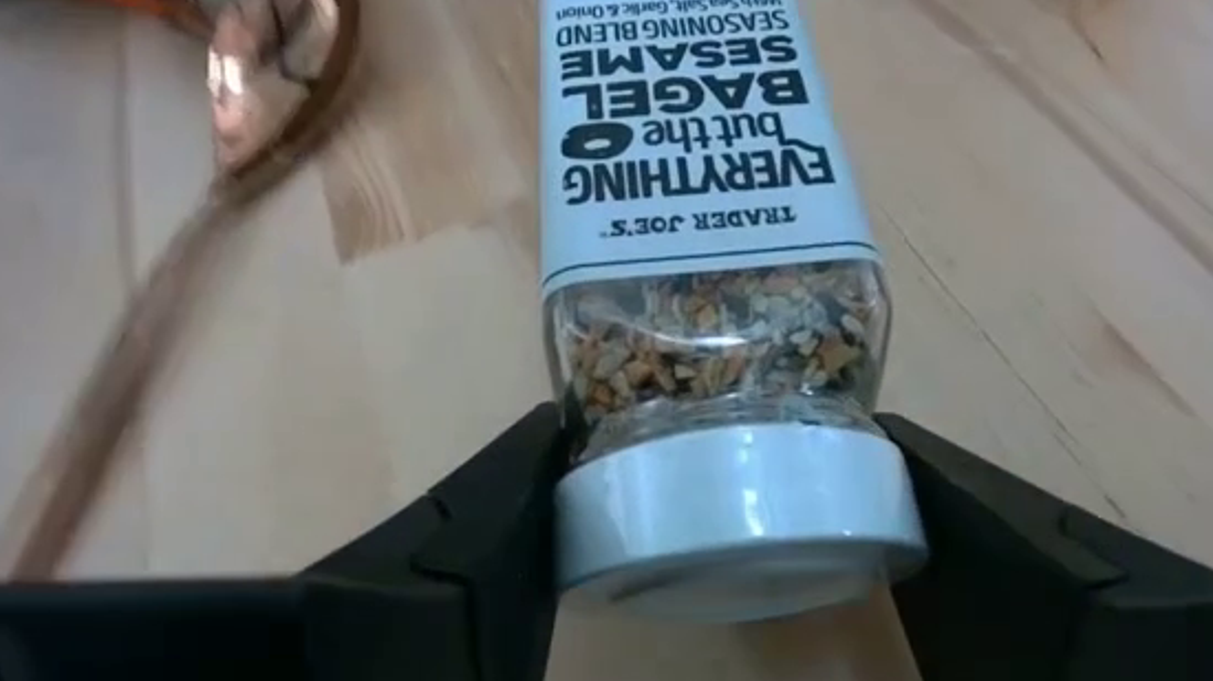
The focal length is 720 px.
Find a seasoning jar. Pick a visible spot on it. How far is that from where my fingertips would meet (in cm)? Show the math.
Where the fingertips would meet: at (727, 442), depth: about 10.9 cm
Seasoning jar: at (737, 510), depth: about 7.1 cm
Ahead = object depth - fingertip depth = 7.1 - 10.9 = -3.8 cm
Right of the fingertips: about -0.3 cm
Down from the fingertips: about 0.0 cm
Total distance = sqrt(ahead^2 + right^2 + down^2) = sqrt((-3.8)^2 + (-0.3)^2 + 0.0^2) = 3.8 cm
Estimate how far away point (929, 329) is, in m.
0.136
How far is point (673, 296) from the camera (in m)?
0.083
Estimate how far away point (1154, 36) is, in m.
0.173
